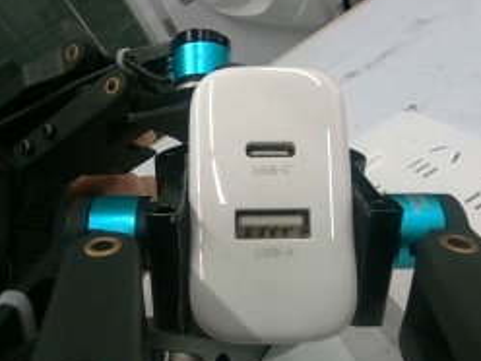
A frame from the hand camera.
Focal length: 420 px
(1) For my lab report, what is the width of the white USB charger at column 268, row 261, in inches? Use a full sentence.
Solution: Side to side, the width of the white USB charger at column 268, row 261 is about 1.3 inches.
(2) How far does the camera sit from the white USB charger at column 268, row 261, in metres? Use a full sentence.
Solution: The camera is separated from the white USB charger at column 268, row 261 by 0.081 metres.
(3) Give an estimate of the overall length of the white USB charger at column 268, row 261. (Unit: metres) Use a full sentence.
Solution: A ruler laid along the white USB charger at column 268, row 261 would read about 0.055 metres.
